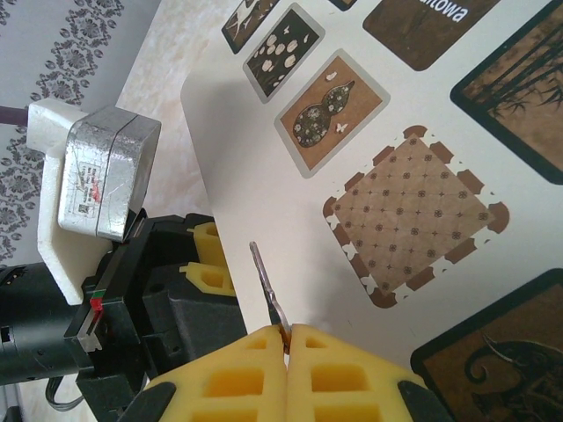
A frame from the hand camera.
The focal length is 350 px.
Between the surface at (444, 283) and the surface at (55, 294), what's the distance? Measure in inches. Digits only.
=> 6.0
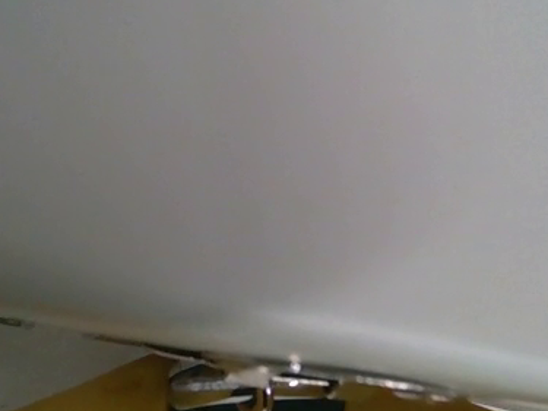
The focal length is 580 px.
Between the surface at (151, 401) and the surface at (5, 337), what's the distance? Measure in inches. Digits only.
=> 1.6
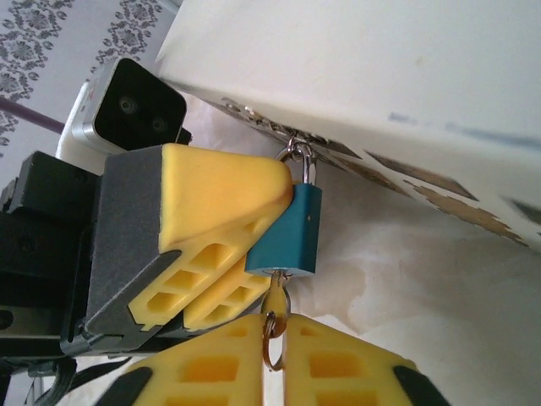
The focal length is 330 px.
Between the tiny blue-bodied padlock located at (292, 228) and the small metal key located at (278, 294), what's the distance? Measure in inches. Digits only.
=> 0.8
